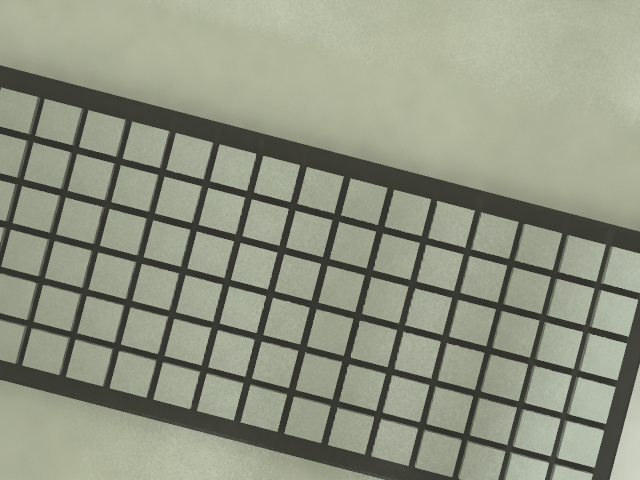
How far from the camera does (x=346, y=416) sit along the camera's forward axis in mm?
339

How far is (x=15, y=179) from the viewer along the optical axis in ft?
1.123

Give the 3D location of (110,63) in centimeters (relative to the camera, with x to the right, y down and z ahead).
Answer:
(-9.3, -7.8, 35.6)

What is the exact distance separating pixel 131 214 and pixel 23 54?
8.9 cm

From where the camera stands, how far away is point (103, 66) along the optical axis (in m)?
0.356

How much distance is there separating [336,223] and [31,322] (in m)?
0.136

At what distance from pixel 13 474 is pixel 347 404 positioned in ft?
0.497

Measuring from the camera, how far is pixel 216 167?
33.9 cm

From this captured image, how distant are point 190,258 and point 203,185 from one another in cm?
3.1

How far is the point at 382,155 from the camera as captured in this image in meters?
0.356

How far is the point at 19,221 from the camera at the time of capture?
33.9 centimetres

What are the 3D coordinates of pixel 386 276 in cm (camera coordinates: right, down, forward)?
(2.8, 1.5, 34.2)

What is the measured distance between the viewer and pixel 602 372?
33.9 cm

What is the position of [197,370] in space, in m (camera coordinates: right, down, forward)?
(-0.052, 0.055, 0.342)

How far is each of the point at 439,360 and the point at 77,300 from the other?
155mm

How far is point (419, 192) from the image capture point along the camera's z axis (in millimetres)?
342

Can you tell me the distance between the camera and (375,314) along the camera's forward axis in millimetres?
339

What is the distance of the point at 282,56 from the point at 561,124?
127mm
